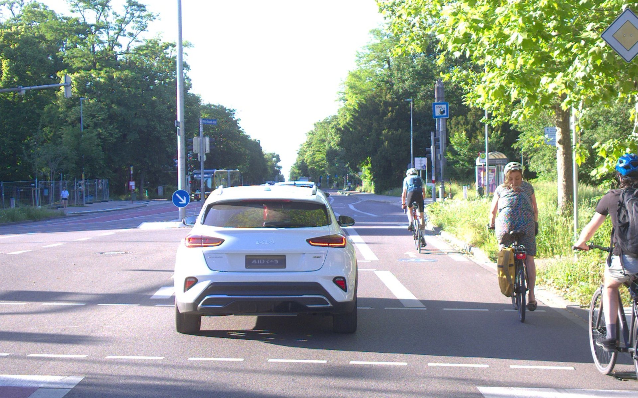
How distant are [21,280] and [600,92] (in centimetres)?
906

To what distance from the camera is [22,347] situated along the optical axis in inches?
419

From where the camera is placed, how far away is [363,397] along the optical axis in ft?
27.1

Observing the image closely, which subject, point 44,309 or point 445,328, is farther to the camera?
point 44,309

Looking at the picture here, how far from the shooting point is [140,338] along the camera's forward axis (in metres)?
11.3

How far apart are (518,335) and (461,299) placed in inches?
128

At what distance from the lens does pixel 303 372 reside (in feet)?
30.5

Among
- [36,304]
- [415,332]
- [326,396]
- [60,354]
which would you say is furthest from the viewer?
[36,304]

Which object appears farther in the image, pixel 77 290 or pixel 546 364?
pixel 77 290

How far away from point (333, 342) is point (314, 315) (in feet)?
2.55

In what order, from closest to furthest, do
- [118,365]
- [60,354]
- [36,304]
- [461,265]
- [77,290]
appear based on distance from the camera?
1. [118,365]
2. [60,354]
3. [36,304]
4. [77,290]
5. [461,265]

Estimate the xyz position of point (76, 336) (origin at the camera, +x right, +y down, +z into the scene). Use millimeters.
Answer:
(-2383, 1401, 11298)

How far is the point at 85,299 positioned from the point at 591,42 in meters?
7.06

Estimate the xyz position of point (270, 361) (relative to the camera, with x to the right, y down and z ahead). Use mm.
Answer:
(-405, 1431, 9865)

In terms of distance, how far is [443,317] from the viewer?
12.9 m

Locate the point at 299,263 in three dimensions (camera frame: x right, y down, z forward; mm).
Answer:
(-158, 628, 10430)

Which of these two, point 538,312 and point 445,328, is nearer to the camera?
point 445,328

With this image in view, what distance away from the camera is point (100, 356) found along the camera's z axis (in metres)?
10.1

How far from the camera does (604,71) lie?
12782 millimetres

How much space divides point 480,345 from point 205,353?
265 centimetres

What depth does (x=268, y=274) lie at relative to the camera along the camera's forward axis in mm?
10223

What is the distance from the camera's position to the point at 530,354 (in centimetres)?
1038

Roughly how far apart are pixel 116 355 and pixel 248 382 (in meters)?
1.90
